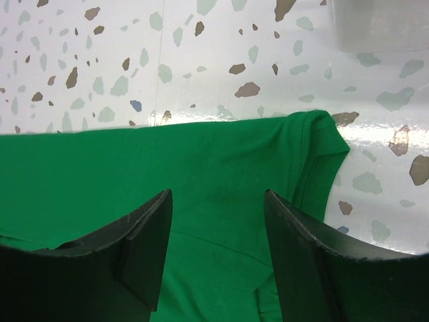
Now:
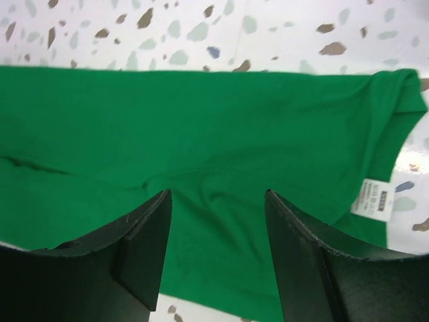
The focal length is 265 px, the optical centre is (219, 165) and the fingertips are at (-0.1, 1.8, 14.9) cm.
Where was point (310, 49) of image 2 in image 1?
[225, 93]
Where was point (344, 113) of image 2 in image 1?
[263, 160]
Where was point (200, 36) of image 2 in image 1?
[121, 91]
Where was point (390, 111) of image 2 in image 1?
[305, 156]
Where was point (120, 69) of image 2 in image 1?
[57, 131]
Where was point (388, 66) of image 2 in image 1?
[304, 103]
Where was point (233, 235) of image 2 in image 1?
[175, 296]
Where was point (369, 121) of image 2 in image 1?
[288, 169]
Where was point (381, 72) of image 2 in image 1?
[293, 114]
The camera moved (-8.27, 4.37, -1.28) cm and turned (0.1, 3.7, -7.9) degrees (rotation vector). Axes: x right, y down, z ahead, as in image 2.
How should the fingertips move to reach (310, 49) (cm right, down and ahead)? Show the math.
In image 1: (225, 93)
Lens distortion: small
Corrected for the turn = (225, 93) rotated by (-0.1, -3.7, 7.9) degrees = (218, 94)
Parallax in x = 218 - 310 = -92 px
Pixels from centre = 218 - 219 = -1 px
Depth = (focal length * move right - pixels from centre * move ahead) / parallax = (265 * (-8.27) - (-1) * (-1.28)) / (-92) = (-2191.55 - 1.28) / (-92) = -2192.83 / (-92) = 23.8 cm
Right of the camera = (x - centre x) * depth / focal length = (310 - 219) * 23.8 / 265 = 8.2 cm
Down from the camera = (y - centre y) * depth / focal length = (49 - 165) * 23.8 / 265 = -10.4 cm
Offset = (right, down, depth) - fingertips = (8.2, -10.4, 23.8) - (-0.1, 1.8, 14.9) = (8.3, -12.2, 8.9) cm
Between the fingers? no
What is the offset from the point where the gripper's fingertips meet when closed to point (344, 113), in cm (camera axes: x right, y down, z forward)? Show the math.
In image 1: (263, 160)
Lens distortion: small
Corrected for the turn = (263, 160) rotated by (-0.1, -3.7, 7.9) degrees = (246, 165)
Parallax in x = 246 - 344 = -98 px
Pixels from centre = 246 - 219 = 27 px
Depth = (focal length * move right - pixels from centre * move ahead) / parallax = (265 * (-8.27) - 27 * (-1.28)) / (-98) = (-2191.55 - (-34.56)) / (-98) = -2156.99 / (-98) = 22.0 cm
Right of the camera = (x - centre x) * depth / focal length = (344 - 219) * 22.0 / 265 = 10.4 cm
Down from the camera = (y - centre y) * depth / focal length = (113 - 165) * 22.0 / 265 = -4.3 cm
Offset = (right, down, depth) - fingertips = (10.4, -4.3, 22.0) - (-0.1, 1.8, 14.9) = (10.5, -6.1, 7.1) cm
Between the fingers? no
